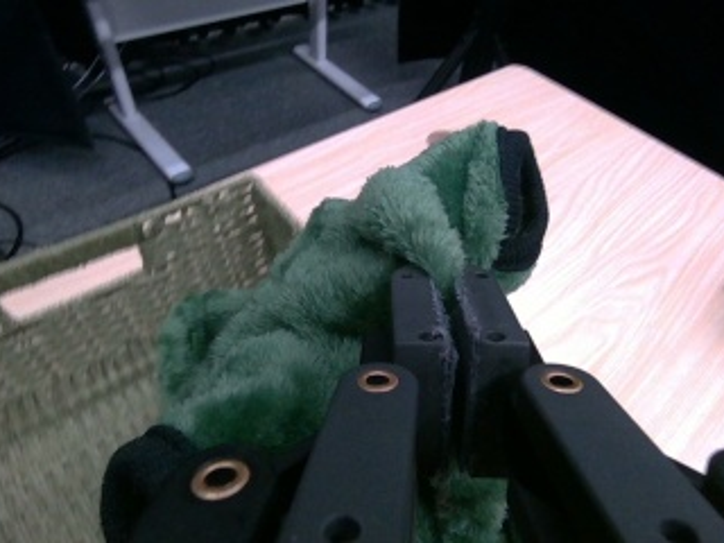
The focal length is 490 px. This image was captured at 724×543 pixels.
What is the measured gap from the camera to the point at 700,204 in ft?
1.814

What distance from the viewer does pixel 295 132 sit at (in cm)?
169.6

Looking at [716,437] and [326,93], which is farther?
[326,93]

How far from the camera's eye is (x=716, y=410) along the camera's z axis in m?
0.381

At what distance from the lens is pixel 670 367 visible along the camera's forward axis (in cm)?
40.6

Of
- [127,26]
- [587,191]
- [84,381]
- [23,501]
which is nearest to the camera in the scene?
[23,501]

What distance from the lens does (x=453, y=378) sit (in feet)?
0.281

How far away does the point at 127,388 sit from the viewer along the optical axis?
36.3 cm

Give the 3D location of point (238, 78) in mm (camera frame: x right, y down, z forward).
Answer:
(-463, -733, 1893)

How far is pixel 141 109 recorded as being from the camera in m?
1.715

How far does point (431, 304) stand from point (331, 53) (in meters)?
2.228

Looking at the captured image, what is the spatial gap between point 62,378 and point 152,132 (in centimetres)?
137.8

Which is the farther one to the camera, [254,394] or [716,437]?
[716,437]

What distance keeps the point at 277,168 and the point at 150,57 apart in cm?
171.2

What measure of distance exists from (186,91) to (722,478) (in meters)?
1.994

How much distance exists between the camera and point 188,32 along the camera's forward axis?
200.0 centimetres

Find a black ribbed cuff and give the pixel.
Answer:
(528, 197)

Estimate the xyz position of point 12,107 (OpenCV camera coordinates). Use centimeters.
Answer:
(-92.4, -43.6, 136.3)
